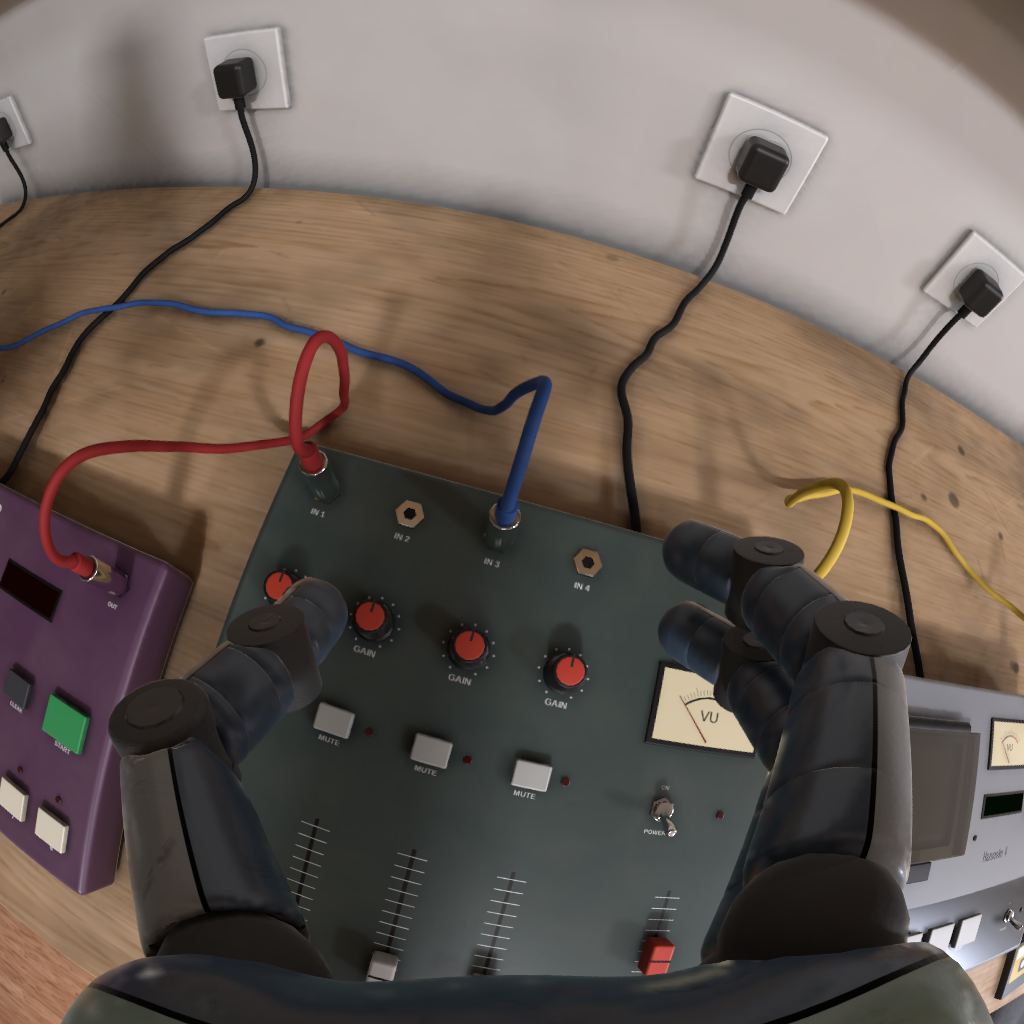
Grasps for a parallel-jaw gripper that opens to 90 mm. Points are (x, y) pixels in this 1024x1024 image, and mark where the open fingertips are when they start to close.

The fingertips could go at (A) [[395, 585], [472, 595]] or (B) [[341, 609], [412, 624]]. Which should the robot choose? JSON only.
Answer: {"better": "B", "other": "misses"}

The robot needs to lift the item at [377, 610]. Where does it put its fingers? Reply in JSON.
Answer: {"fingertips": [[341, 654], [408, 593]]}

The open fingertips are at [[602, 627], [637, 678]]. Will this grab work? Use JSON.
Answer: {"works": false, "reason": "misses"}

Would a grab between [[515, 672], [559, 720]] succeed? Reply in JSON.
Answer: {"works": false, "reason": "slips"}

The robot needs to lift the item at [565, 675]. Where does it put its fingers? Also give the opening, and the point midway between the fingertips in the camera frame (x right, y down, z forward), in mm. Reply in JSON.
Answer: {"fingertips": [[546, 633], [579, 712]], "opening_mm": 39, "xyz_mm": [22, 71, 218]}

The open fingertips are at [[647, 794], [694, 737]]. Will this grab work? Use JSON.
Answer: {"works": false, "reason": "misses"}

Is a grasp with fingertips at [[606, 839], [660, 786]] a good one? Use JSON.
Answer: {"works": false, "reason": "misses"}

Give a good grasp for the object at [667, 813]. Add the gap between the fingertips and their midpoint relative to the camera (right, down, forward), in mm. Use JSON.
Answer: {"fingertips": [[638, 808], [689, 823]], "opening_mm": 28, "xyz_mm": [68, 137, 195]}

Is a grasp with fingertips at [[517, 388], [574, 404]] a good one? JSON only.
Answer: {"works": false, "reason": "blocked"}

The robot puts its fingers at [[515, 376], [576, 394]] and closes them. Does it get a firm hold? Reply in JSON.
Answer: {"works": false, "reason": "slips"}

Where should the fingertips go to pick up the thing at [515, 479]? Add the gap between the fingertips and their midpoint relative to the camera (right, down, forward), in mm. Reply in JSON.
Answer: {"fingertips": [[489, 447], [556, 468]], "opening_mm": 28, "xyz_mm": [4, -22, 204]}

